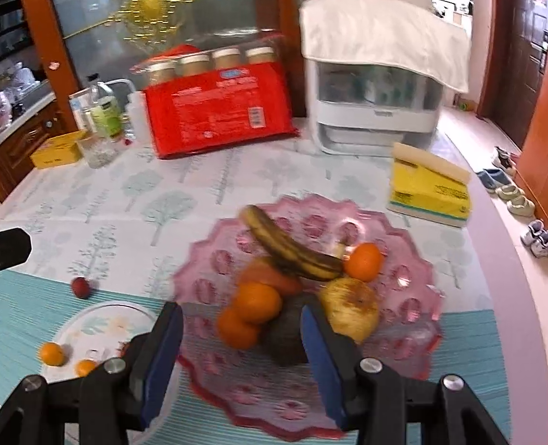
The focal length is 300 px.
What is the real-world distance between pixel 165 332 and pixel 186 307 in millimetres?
196

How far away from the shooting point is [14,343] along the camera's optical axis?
27.9 centimetres

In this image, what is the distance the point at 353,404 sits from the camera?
67 mm

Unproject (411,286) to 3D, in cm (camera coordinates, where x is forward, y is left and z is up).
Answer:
(28.7, -15.0, -6.7)

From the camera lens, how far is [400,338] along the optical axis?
0.844 ft

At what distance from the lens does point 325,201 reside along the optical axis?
14.21 inches

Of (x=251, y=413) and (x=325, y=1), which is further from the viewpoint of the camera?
(x=325, y=1)

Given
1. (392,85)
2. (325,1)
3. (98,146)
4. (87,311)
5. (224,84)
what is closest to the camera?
(87,311)

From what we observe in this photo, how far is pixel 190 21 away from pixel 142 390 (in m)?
0.73

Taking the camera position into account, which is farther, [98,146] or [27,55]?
[27,55]

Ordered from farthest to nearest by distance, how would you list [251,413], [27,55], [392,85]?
[27,55], [392,85], [251,413]

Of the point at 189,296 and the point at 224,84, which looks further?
the point at 224,84

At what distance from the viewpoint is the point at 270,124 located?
1.851ft

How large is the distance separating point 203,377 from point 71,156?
682 millimetres

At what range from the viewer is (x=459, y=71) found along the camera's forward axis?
1.226ft

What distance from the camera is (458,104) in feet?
8.22

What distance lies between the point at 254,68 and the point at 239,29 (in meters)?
0.18

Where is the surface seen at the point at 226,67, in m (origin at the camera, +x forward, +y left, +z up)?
(0.511, 0.086, 0.305)

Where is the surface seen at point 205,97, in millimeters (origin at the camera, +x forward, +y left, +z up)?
(515, 127, 242)

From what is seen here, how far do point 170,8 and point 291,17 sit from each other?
282 millimetres

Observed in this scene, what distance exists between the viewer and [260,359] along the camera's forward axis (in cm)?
27.6

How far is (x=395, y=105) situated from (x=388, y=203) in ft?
0.58

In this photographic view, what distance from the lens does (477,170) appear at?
1714 mm
